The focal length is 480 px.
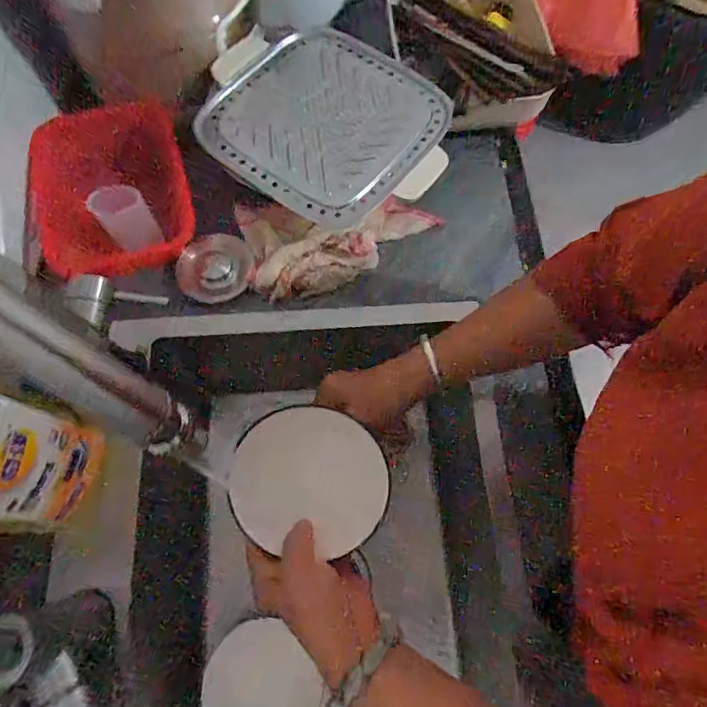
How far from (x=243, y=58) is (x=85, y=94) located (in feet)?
0.56

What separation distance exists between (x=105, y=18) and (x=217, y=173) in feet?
0.53

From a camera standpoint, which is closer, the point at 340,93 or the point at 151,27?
the point at 151,27

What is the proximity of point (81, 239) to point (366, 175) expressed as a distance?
0.30m

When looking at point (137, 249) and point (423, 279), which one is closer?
point (137, 249)

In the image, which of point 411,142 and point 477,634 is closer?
point 477,634

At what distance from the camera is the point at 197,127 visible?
49.7 centimetres

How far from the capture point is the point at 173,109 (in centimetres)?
48.8

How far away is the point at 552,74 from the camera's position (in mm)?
520

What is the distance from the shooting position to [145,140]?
19.21 inches

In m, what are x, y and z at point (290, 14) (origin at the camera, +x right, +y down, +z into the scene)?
(-0.095, -0.510, 0.727)

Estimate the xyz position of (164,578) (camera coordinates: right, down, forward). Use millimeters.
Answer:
(-186, 221, 476)

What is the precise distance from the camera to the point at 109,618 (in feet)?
1.44

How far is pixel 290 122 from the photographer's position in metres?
0.51

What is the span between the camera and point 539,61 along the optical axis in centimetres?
53.4

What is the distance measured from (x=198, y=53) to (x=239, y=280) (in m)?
0.24

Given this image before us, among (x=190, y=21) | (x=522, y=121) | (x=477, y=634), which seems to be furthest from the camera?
(x=522, y=121)

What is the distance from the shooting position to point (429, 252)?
1.856 ft

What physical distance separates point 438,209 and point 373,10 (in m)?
0.34

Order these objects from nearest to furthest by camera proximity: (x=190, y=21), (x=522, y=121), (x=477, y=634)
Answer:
(x=477, y=634), (x=190, y=21), (x=522, y=121)

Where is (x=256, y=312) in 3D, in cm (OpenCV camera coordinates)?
(-10.4, -4.5, 52.2)

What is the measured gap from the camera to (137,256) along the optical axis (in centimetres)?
50.3

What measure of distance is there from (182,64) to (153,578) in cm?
51.3
